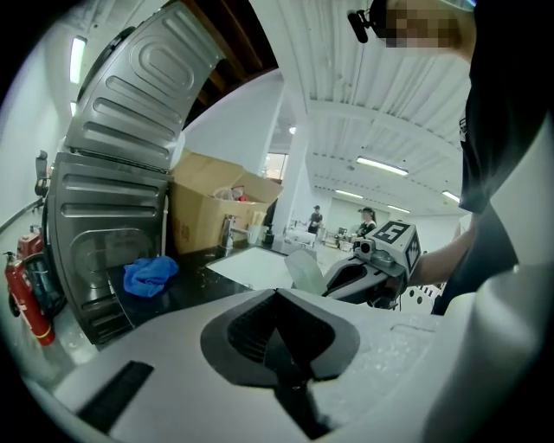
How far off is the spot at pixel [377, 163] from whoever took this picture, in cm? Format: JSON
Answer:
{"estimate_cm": 217.1}
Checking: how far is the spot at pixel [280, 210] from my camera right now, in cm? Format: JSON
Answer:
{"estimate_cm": 204.7}
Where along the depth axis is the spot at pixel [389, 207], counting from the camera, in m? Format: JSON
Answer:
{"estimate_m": 3.811}
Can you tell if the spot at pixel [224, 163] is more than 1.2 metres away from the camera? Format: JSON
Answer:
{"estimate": false}
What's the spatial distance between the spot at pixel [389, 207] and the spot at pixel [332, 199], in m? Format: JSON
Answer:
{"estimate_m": 2.194}
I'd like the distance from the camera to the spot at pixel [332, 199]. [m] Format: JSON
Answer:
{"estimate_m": 4.095}
